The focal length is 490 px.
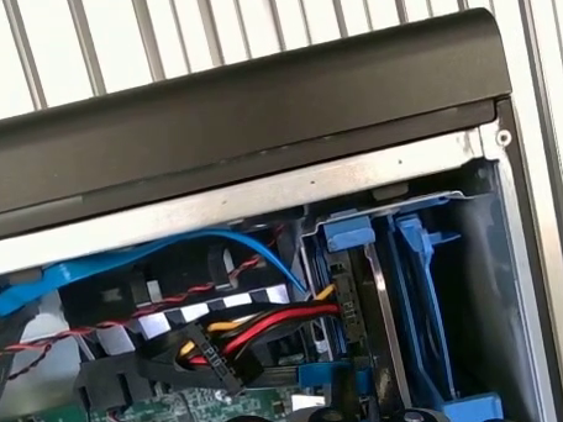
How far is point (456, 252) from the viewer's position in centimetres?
21.1

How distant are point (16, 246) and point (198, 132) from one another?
0.227ft

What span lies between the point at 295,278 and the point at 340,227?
0.189ft

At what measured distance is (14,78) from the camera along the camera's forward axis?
33.9cm

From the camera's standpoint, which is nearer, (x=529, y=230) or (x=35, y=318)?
(x=529, y=230)

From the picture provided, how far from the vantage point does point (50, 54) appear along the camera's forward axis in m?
0.338

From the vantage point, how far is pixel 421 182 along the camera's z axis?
0.165 metres

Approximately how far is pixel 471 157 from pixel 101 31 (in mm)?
273

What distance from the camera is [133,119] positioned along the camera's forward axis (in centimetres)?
15.8

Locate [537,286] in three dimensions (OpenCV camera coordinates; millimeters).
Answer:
(85, 25, 152)

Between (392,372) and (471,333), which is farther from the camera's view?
(471,333)

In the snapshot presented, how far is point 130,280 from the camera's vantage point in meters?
0.222

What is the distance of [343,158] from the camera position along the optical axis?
15.5cm

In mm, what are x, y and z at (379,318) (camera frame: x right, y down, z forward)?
(36, 40, 174)

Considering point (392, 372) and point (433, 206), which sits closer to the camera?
point (392, 372)

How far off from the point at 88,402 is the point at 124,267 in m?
0.076

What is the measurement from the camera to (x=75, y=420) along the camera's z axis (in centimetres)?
32.4

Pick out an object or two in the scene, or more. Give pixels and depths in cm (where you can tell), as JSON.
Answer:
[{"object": "disk", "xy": [371, 320], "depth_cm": 17.5}, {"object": "blue flat cable", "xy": [180, 241]}]
